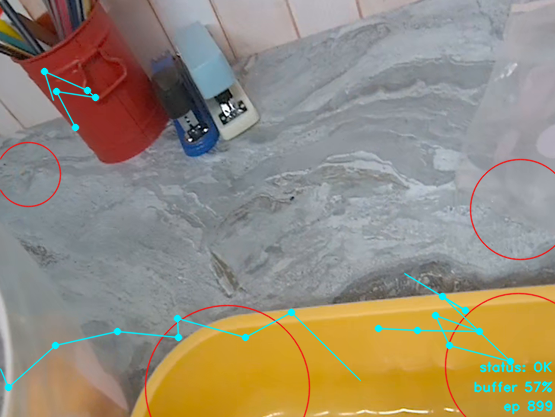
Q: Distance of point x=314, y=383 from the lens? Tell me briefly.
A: Approximately 0.277 m.
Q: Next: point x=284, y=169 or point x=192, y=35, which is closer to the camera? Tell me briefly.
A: Pretty sure it's point x=284, y=169.
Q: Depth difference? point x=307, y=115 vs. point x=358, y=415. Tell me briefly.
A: My estimate is 0.217 m.
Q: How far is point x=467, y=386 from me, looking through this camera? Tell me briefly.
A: About 0.246 m from the camera.
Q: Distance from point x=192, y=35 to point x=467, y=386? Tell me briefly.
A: That's roughly 0.424 m.
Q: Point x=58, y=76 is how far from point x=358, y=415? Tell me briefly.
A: I'd say 0.398 m.
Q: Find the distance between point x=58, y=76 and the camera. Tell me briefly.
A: Its depth is about 0.508 m.
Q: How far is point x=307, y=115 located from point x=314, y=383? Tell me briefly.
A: ~0.268 m
